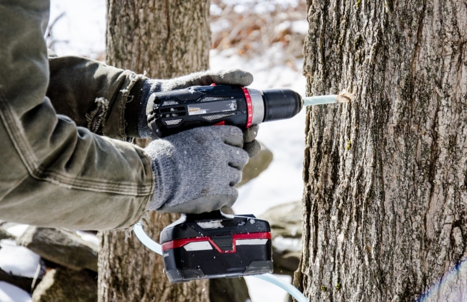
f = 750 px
Q: Camera distance of the cordless drill near (218, 228), in millimetres?
A: approx. 952 mm
Q: How far off is the point at (432, 27) from whoever took this picture, in millimetres?
A: approx. 923 mm
Q: How far is the drill motor housing near (219, 107) from me, looking through this camera, in millimetres?
A: approx. 954 mm
Q: Quick one: depth of the green jacket sleeve near (95, 95), in millimetres?
A: approx. 1102 mm
Q: Estimate depth: the gray knit glove near (197, 169). I need it in millimetres.
A: approx. 907 mm
Q: The gray rock near (61, 247) — depth, in millimetres?
A: approx. 2080 mm
Q: delta depth the point at (201, 57) vs the drill battery pack near (216, 246), in millimetres?
A: approx. 840 mm
